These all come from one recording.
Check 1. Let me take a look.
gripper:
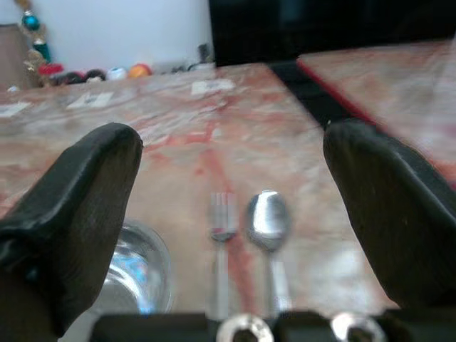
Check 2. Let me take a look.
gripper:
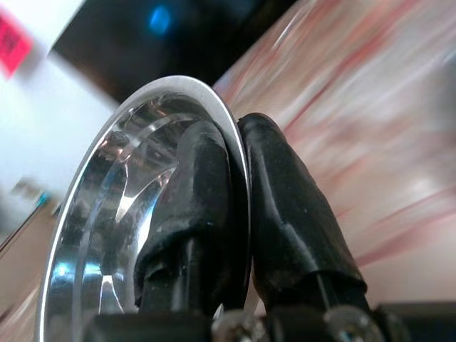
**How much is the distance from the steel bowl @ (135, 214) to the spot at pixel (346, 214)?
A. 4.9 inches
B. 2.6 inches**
A

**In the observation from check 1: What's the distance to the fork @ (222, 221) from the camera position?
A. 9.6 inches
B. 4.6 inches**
A

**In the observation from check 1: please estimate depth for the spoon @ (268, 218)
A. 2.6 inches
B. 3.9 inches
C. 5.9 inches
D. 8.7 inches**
D

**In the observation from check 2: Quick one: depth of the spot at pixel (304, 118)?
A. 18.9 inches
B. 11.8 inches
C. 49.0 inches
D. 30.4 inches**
B

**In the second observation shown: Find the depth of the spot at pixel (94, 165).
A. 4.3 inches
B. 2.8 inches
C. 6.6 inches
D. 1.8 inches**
C

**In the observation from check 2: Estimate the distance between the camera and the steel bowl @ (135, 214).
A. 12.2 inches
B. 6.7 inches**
B

